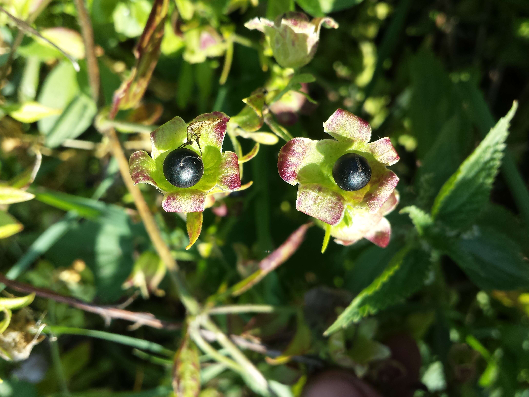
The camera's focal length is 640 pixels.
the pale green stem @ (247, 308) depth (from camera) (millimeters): 145
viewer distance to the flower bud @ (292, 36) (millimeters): 119
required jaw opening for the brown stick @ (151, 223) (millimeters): 2
